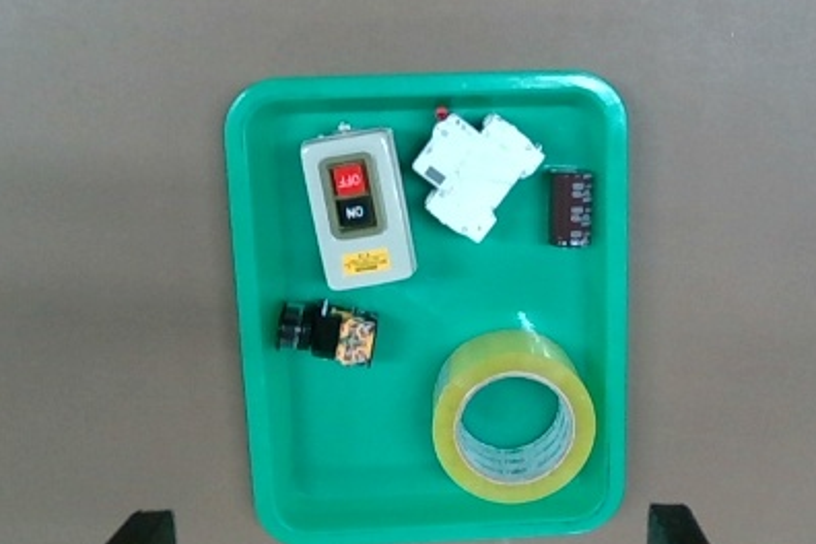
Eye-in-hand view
(1) Is a small cleared corner of the counter enough for the tape if it's enough for the green tray at 347,470?
Solution: yes
(2) The left gripper takes the green tray at 347,470 and the right gripper takes the tape, both held across their width. Which gripper is closed further, left arm or right arm?
Solution: right arm
